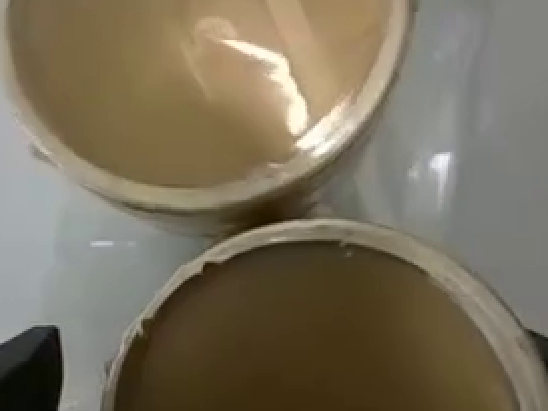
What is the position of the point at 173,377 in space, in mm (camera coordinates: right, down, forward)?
(-14, 23, 85)

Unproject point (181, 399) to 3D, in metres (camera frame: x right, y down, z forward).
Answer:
(-0.012, 0.026, 0.085)

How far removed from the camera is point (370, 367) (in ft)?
0.27

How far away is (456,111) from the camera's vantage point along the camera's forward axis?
208 millimetres

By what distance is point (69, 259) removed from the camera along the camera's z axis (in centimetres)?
20.4

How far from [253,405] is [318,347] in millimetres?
11

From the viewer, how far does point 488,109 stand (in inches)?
8.16

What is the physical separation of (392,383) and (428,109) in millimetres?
140

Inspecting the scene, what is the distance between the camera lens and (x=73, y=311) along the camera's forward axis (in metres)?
0.20

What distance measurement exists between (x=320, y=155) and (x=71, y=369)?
142mm

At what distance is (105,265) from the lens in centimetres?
20.3

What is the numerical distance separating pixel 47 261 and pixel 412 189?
0.12 m

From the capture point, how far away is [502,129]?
20.6cm

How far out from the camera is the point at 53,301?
7.95 inches

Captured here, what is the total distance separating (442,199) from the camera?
20.3 centimetres

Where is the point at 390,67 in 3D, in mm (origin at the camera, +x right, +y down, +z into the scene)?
(15, -18, 90)
